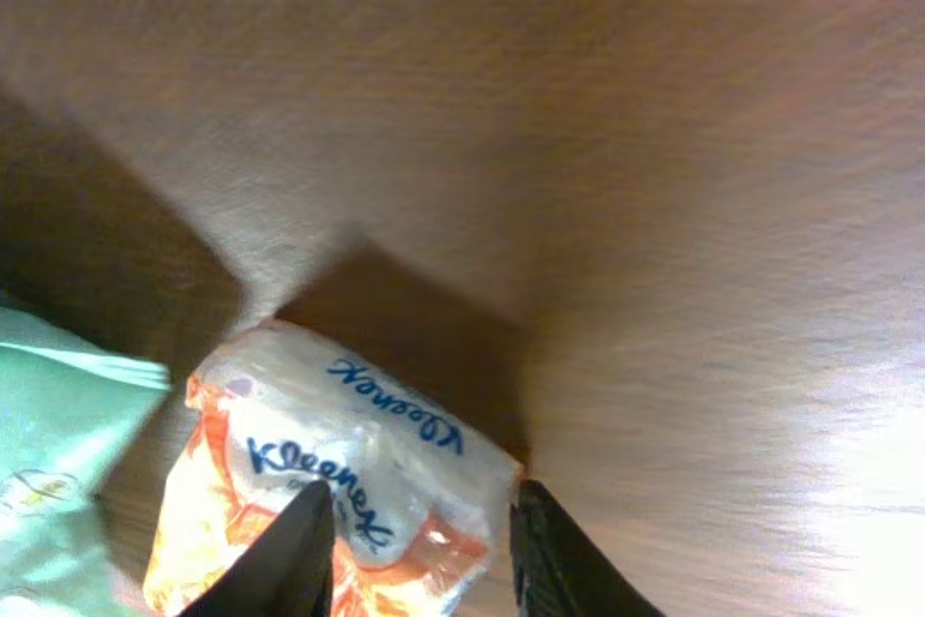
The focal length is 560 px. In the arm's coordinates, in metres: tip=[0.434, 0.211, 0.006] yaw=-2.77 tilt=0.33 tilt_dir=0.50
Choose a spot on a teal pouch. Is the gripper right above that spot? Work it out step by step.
Teal pouch: pixel (14, 408)
Where the gripper would land: (416, 510)
Gap right in the image ≈ -0.068 m
Gap up in the image ≈ 0.015 m
Image right, in the arm's axes = (cos(yaw), sin(yaw)) = (cos(-2.77), sin(-2.77)) = (-0.932, -0.363)
Image up, in the arm's axes = (-sin(yaw), cos(yaw)) = (0.363, -0.932)
Move = gap right × image right + gap up × image up = -0.068 × (-0.932, -0.363) + 0.015 × (0.363, -0.932) = (0.069, 0.011) m
Goal = tip + move = (0.434, 0.211) + (0.069, 0.011) = (0.503, 0.222) m
Distance to move = √(0.069² + 0.011²) = 0.070 m
Lined up (within 0.02 m)? 0.070 ≥ 0.02, so no
